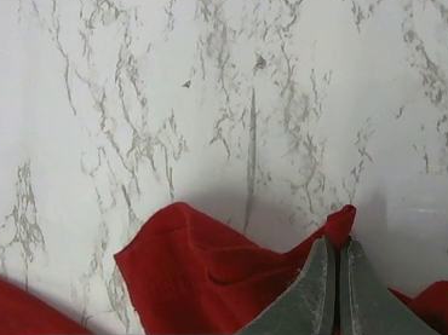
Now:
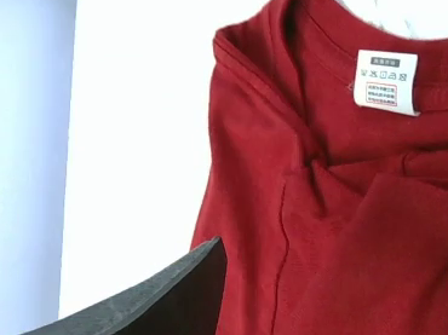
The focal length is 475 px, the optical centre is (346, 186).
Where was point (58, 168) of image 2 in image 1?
out of view
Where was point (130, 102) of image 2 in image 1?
out of view
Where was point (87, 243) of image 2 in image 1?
out of view
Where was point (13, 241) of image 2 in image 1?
out of view
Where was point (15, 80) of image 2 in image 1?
out of view
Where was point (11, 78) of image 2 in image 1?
out of view
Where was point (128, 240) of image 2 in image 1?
out of view
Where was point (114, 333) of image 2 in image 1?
on the gripper
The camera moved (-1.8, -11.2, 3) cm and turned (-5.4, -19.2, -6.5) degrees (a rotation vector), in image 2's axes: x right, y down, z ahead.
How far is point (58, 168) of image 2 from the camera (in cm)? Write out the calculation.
In image 1: out of view, so can't triangulate
Depth: about 61.0 cm
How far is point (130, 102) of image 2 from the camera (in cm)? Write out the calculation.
In image 1: out of view, so can't triangulate
Depth: about 39.2 cm
